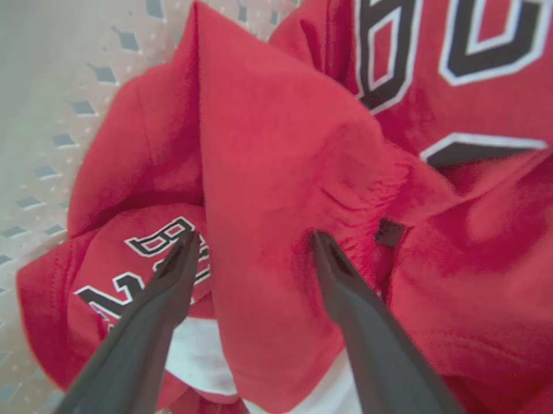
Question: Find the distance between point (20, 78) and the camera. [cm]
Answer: Around 8.6 cm.

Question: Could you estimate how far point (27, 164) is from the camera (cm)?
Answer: It's 10.7 cm away.

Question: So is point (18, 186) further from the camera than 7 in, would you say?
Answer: nope

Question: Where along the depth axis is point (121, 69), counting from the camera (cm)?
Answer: Around 11.4 cm.

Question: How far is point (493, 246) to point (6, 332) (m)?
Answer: Around 0.212 m, point to point.

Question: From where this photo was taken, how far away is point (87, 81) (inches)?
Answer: Maybe 4.2 in.

